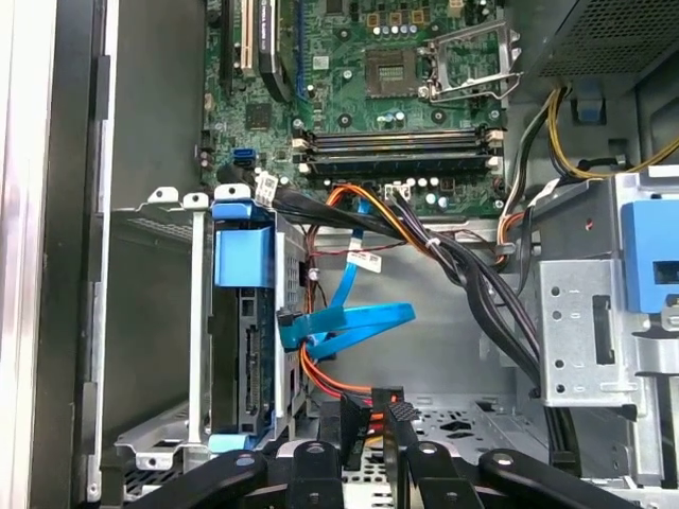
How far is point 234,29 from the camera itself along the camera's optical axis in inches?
13.88

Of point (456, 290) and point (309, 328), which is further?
point (456, 290)

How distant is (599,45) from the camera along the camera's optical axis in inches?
10.36

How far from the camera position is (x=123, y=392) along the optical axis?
0.22 m

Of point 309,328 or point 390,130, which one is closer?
point 309,328

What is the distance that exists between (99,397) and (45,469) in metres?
0.04

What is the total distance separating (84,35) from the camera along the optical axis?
0.635 ft

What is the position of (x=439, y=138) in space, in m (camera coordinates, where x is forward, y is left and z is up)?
(0.325, -0.079, 0.094)

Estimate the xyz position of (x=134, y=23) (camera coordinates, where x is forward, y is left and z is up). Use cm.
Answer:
(23.1, 11.3, 13.1)

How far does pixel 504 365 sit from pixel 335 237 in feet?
0.52

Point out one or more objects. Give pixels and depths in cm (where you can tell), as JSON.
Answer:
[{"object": "blue cable", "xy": [360, 318]}, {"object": "disk", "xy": [246, 350], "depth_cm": 19.6}]

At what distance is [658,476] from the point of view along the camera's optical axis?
16.8 centimetres

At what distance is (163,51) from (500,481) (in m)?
0.30

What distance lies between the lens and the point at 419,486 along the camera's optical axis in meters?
0.09

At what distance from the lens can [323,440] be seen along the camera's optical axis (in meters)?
0.13

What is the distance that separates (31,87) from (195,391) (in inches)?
14.78

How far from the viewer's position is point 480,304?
0.22 m

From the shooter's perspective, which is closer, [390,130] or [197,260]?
[197,260]
